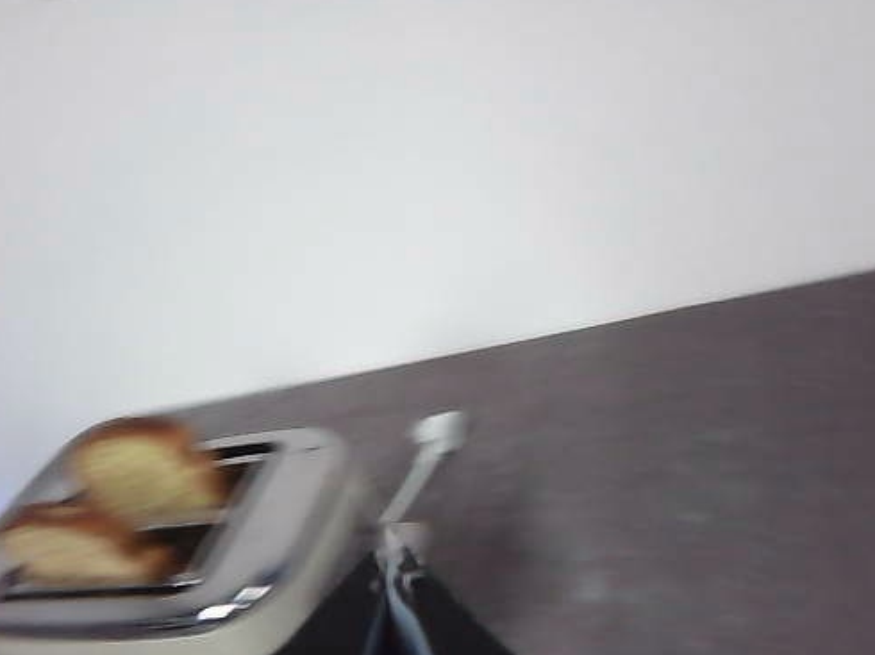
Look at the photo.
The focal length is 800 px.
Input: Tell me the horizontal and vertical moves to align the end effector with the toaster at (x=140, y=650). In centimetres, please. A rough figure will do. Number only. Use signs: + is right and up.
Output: [-13, -19]
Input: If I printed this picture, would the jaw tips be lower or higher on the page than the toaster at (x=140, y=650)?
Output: higher
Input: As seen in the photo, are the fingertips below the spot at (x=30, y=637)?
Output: no
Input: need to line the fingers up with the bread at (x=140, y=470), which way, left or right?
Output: left
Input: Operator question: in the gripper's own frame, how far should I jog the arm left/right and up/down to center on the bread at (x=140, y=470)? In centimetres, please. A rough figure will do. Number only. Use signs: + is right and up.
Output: [-15, -14]
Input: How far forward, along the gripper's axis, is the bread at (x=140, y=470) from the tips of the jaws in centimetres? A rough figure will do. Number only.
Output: 33
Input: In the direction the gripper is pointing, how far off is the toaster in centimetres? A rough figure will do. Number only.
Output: 22
